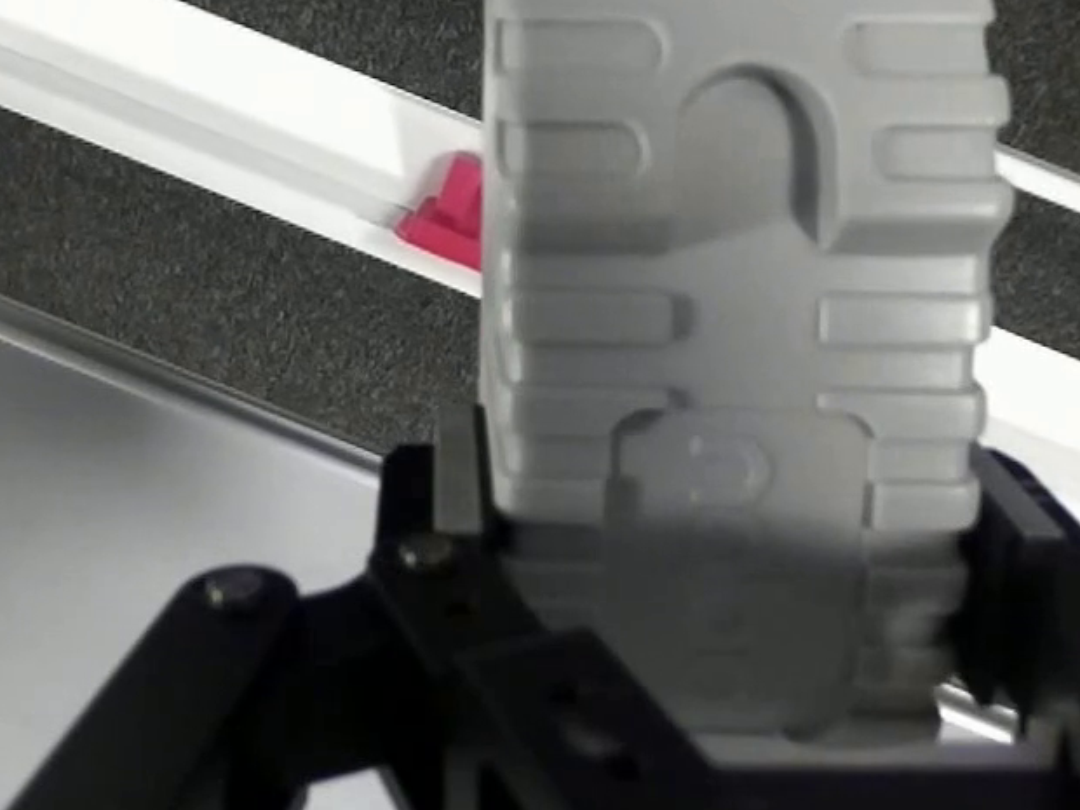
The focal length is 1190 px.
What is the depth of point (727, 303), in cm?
13.5
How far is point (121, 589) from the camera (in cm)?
47.5
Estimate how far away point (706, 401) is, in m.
0.136
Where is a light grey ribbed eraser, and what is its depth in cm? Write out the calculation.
Location: (748, 96)
Endpoints: (482, 333), (978, 342)
Size in pixels = sqrt((978 - 482)^2 + (342 - 333)^2) = 496 px
Physical size: about 5.7 cm
Distance = focal length * physical size / size in pixels = 1190 * 5.7 / 496 = 13.7 cm
